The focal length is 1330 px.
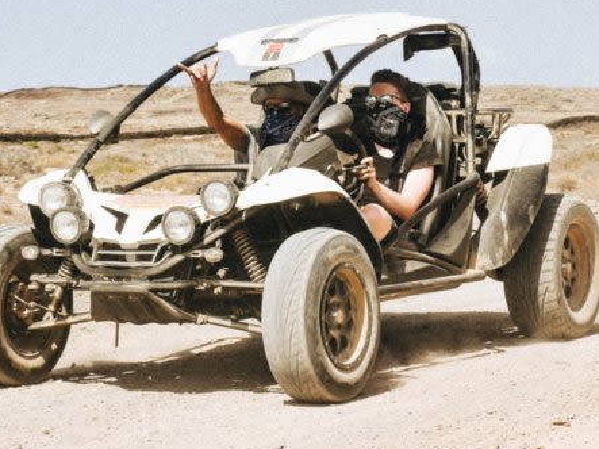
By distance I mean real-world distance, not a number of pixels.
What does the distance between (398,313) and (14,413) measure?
4.74 meters

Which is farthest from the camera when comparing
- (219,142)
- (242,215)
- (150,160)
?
(219,142)

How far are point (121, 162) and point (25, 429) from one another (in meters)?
28.4

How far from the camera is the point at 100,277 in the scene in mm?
7258

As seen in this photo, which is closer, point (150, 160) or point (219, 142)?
point (150, 160)

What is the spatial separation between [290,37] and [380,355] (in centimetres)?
227

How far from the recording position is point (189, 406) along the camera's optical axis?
7082mm

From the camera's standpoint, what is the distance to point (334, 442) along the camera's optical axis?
6024 mm

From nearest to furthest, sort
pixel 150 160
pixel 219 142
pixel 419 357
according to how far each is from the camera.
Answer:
pixel 419 357
pixel 150 160
pixel 219 142

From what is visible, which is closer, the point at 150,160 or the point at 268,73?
the point at 268,73

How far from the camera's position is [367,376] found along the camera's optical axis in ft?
23.8

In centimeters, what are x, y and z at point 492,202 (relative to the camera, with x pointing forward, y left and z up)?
(883, -128, 15)

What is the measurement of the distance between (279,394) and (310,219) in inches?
39.3

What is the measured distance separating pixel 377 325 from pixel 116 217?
158 cm

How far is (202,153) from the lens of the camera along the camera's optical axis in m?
39.4

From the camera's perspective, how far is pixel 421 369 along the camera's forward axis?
813 centimetres

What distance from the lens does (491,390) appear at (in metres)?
7.16

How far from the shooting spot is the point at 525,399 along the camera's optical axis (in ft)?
22.5

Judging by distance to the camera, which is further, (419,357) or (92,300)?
(419,357)

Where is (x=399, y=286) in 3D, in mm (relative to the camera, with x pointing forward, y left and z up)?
(8021, -601, -370)

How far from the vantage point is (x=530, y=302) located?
9.01m

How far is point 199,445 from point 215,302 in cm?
147

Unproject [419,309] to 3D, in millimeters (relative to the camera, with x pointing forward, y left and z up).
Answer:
(11324, -1021, -717)
